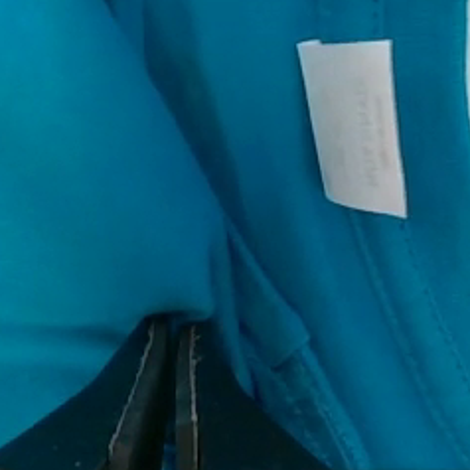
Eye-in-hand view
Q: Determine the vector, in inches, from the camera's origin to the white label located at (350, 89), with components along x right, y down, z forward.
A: (0.9, -1.0, 4.9)
